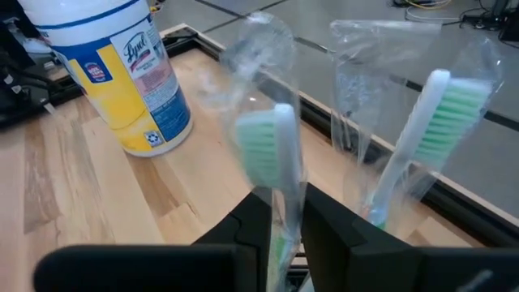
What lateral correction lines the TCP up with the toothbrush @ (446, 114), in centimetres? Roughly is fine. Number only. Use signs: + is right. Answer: 5
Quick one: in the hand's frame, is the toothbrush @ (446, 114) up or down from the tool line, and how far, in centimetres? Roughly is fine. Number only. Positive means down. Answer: -4
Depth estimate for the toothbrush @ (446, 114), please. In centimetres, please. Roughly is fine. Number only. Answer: 8
